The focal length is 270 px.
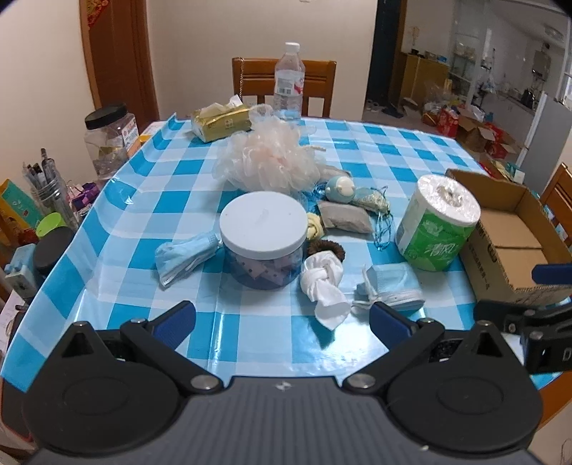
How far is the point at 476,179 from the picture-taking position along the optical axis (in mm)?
395

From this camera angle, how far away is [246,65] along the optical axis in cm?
83.8

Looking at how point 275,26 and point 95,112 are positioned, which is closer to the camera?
point 95,112

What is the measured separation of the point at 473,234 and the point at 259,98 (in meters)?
0.91

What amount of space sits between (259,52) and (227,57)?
0.26 meters

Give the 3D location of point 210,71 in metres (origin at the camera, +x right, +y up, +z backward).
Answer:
(-0.584, 1.348, -1.759)

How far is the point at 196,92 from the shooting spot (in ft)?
6.18

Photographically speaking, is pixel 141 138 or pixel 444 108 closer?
pixel 141 138

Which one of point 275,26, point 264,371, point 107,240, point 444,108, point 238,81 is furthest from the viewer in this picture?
point 444,108

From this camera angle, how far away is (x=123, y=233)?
36.3 cm

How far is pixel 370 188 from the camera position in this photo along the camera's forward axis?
46.4 cm

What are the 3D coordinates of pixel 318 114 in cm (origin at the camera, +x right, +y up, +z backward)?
(30.2, 108.1, -209.1)

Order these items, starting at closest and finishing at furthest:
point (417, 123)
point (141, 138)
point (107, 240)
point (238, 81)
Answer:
1. point (107, 240)
2. point (141, 138)
3. point (238, 81)
4. point (417, 123)

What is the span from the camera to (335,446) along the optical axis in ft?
0.13

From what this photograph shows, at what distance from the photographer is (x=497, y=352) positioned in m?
0.06

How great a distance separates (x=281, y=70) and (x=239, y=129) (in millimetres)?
175

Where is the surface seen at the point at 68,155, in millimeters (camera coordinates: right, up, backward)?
(-1057, 420, -944)

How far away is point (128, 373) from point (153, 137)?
61.3 centimetres

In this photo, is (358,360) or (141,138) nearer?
(358,360)

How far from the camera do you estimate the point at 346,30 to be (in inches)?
60.69

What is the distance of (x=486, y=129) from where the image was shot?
92.20 inches

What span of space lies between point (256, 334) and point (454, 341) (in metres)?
0.22

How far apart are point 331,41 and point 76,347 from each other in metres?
2.26
